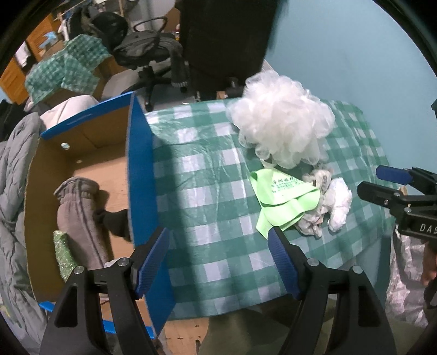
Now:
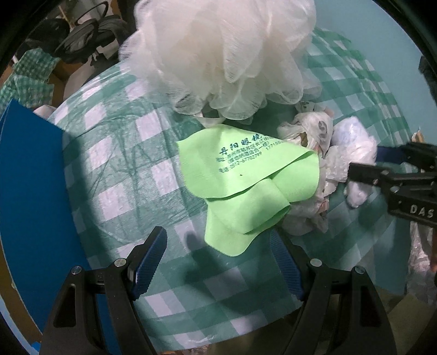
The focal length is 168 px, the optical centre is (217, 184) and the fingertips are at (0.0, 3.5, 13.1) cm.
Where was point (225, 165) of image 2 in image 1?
[274, 189]
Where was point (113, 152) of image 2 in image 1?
[204, 165]
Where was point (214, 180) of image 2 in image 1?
[270, 195]
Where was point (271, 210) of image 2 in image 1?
[294, 215]
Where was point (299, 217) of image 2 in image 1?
[307, 221]
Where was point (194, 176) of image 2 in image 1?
[261, 191]
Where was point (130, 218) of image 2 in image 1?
[211, 208]
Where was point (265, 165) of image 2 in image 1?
[295, 192]
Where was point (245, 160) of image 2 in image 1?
[285, 188]
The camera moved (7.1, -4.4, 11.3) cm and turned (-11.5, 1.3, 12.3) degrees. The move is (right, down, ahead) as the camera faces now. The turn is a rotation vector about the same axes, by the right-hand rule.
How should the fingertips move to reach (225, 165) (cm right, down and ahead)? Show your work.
In image 1: (274, 189)
Lens distortion: too large to triangulate
Depth by eye ~ 13.2 cm
Right of the camera = (x - centre x) * depth / focal length = (225 - 217) * 13.2 / 168 = 0.6 cm
Down from the camera = (y - centre y) * depth / focal length = (165 - 184) * 13.2 / 168 = -1.5 cm
From the fingertips = (right, down, depth) - fingertips = (0.6, -1.5, 13.2) - (0.0, 3.5, 13.1) = (0.6, -5.0, 0.1) cm
Between the fingers? no
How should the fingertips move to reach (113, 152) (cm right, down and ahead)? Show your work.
In image 1: (204, 165)
Lens distortion: too large to triangulate
Depth by eye ~ 15.2 cm
Right of the camera ~ -11.1 cm
Down from the camera ~ -3.4 cm
From the fingertips = (right, down, depth) - fingertips = (-11.1, -3.4, 15.2) - (0.0, 3.5, 13.1) = (-11.1, -6.9, 2.1) cm
Between the fingers? no
